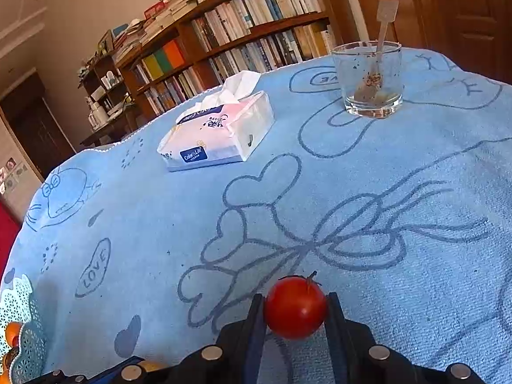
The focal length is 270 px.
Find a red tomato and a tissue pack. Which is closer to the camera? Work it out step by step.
Red tomato: at (296, 304), depth ≈ 10.8 cm
Tissue pack: at (225, 133), depth ≈ 25.2 cm
Comparison: 10.8 < 25.2
Answer: red tomato
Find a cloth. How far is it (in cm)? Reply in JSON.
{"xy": [465, 227], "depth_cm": 14.5}
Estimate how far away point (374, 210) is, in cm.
17.9
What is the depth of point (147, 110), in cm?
172.1
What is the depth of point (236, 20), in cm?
99.2
